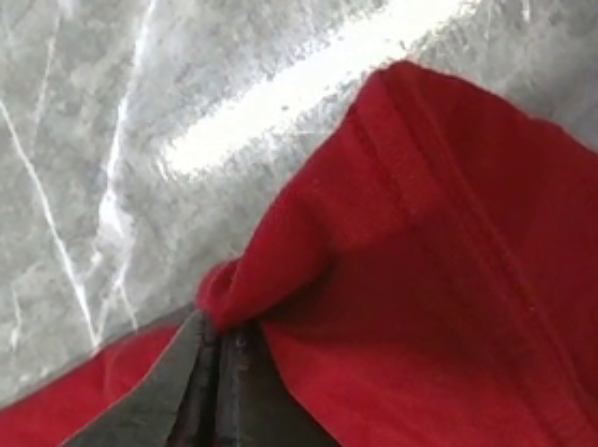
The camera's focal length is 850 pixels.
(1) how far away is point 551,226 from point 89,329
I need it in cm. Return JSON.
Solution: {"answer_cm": 16.9}
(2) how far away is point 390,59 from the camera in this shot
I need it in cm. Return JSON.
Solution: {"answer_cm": 20.2}
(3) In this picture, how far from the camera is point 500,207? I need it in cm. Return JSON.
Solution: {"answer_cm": 16.7}
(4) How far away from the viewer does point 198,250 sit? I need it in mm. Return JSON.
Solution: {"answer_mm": 250}
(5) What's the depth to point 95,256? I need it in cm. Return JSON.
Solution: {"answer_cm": 27.0}
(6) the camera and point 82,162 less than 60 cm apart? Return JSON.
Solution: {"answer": true}
